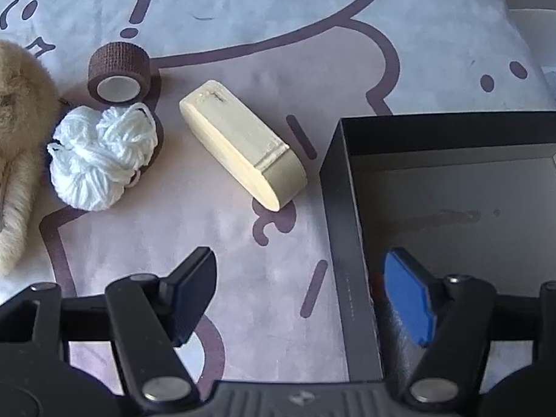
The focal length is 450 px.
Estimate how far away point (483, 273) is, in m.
0.28
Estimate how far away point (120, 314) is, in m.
0.08
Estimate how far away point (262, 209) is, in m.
0.28
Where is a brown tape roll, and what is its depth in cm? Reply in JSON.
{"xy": [119, 73], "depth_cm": 27.5}
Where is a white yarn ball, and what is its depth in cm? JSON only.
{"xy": [101, 155], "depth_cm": 24.8}
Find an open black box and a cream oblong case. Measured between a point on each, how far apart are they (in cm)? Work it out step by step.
Open black box: pixel (483, 127), depth: about 27.2 cm
Cream oblong case: pixel (243, 143), depth: about 25.7 cm
Offset across the image: about 14.9 cm
Depth offset = 27.2 - 25.7 = 1.5 cm
Total distance = sqrt(offset across the image^2 + depth offset^2) = sqrt(14.9^2 + 1.5^2) = 15.0 cm
